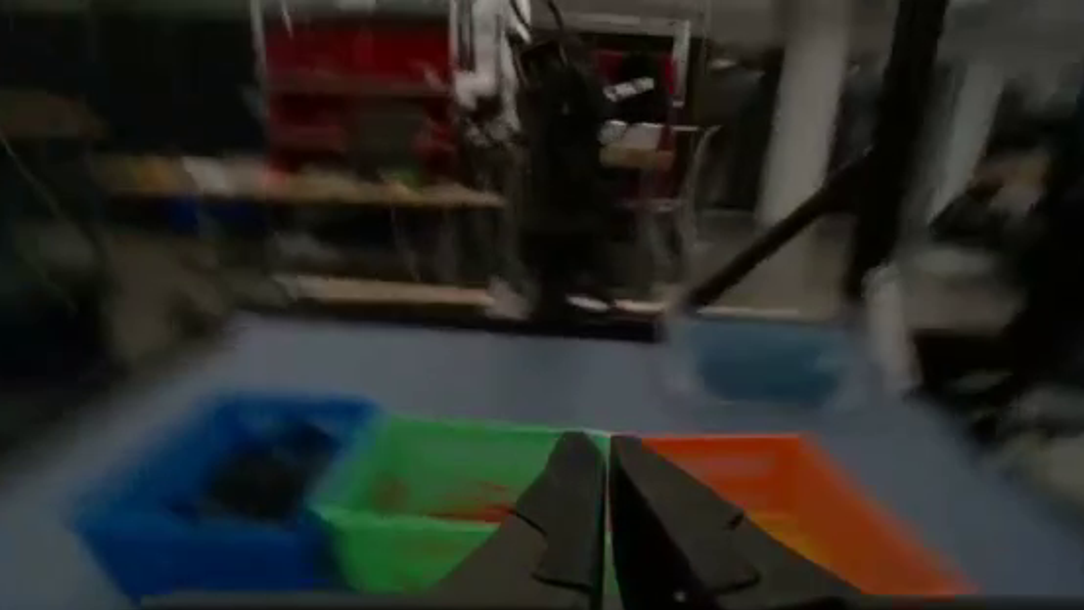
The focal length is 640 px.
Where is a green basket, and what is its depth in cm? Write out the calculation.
Position in the image: (419, 499)
Edges: (344, 576), (486, 422)
Apparent span = √((486 - 344)² + (576 - 422)²) = 209 px
Real span ≈ 12.4 cm
Depth = focal length · real span / apparent span = 640 · 12.4 / 209 = 38.0 cm
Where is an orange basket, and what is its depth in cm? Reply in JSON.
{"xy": [771, 472], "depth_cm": 40.4}
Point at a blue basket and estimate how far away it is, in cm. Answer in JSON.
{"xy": [167, 550], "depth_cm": 29.3}
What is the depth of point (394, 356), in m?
0.66
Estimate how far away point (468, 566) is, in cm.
6.4
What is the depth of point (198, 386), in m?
0.56
